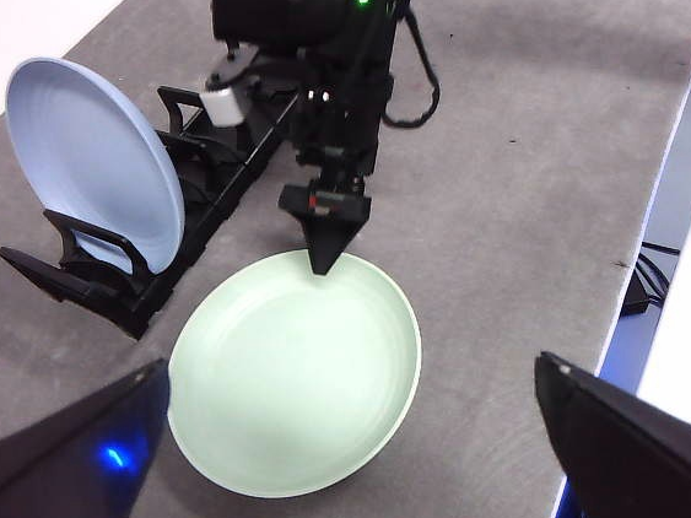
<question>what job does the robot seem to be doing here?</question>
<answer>Handling plates at a dish rack</answer>
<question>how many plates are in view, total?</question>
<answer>There are two plates.</answer>
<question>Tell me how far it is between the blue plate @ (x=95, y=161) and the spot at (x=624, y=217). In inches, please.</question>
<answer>17.9</answer>
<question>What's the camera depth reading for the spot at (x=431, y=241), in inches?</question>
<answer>19.1</answer>
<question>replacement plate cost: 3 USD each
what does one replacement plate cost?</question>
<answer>A replacement plate costs 3 USD.</answer>
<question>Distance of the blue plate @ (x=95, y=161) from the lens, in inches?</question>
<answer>19.7</answer>
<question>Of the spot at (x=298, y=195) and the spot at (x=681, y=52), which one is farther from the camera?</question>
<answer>spot at (x=681, y=52)</answer>
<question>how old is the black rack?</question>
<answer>I can't tell the rack's age from a photo.</answer>
